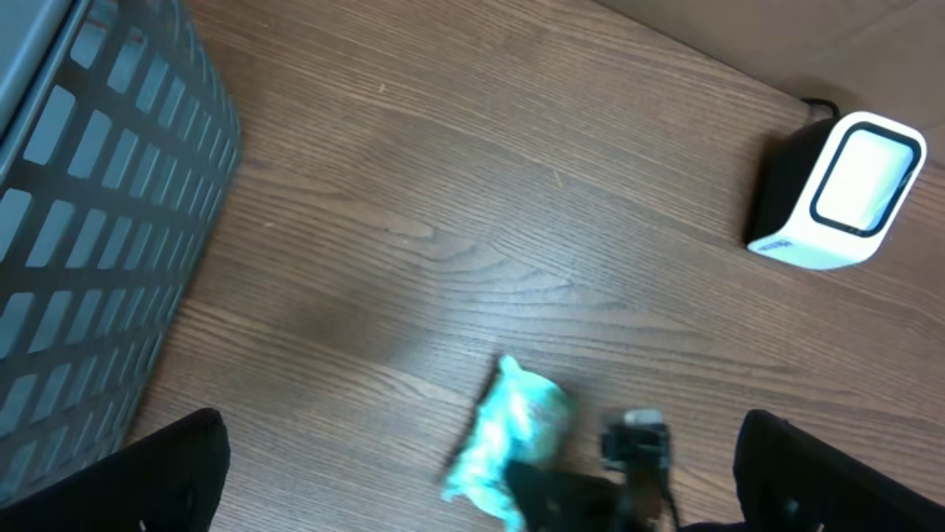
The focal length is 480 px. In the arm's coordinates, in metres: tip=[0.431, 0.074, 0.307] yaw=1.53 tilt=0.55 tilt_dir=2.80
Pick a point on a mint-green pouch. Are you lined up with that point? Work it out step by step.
Mint-green pouch: at (526, 408)
Spot straight below the gripper: (406, 332)
Error right in the picture ≈ 0.099 m
Error up in the picture ≈ -0.062 m
Picture right, in the arm's axes = (cos(yaw), sin(yaw)) = (cos(1.53), sin(1.53)) = (0.041, 0.999)
Picture up, in the arm's axes = (-sin(yaw), cos(yaw)) = (-0.999, 0.041)
Move = error right × picture right + error up × picture up = 0.099 × (0.041, 0.999) + (-0.062) × (-0.999, 0.041) = (0.066, 0.096) m
Target = tip + move = (0.431, 0.074) + (0.066, 0.096) = (0.497, 0.170) m
Length of the move = √(0.066² + 0.096²) = 0.116 m
Lined up (within 0.02 m)? 0.116 ≥ 0.02, so no
